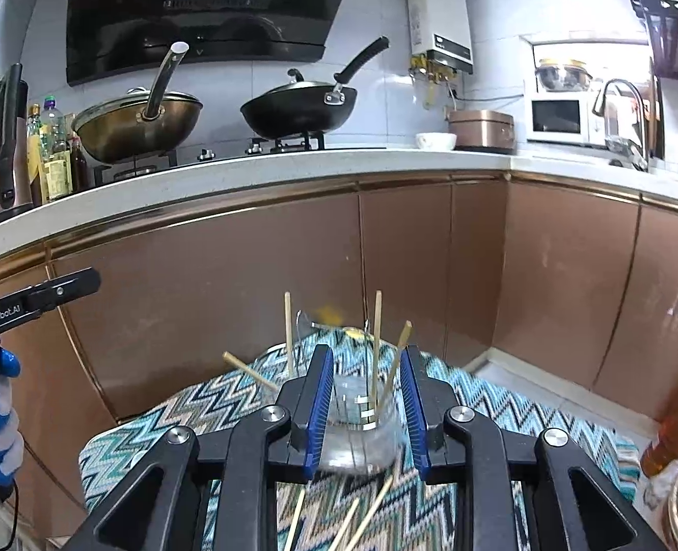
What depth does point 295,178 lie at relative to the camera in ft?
1.636

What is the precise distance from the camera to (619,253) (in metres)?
0.607

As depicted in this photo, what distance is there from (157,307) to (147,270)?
62 mm

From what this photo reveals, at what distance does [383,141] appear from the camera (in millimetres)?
1251

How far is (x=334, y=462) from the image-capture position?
0.299 meters

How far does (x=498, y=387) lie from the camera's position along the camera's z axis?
40.6cm

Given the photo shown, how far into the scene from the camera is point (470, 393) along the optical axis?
406 mm

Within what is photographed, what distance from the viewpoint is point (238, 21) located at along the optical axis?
689 mm

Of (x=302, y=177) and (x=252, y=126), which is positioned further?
(x=252, y=126)

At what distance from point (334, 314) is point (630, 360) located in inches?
35.02

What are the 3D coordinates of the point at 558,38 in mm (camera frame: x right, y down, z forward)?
(1016, -1151, 890)

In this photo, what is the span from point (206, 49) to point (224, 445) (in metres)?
1.068

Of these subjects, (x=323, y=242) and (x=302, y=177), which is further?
(x=323, y=242)

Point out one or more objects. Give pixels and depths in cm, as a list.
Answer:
- zigzag cloth [514,409]: 36.0 cm

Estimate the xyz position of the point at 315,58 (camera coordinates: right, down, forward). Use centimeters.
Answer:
(-10.4, -77.7, 93.4)

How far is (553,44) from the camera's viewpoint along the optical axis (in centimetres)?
94.7

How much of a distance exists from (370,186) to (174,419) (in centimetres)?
53.4
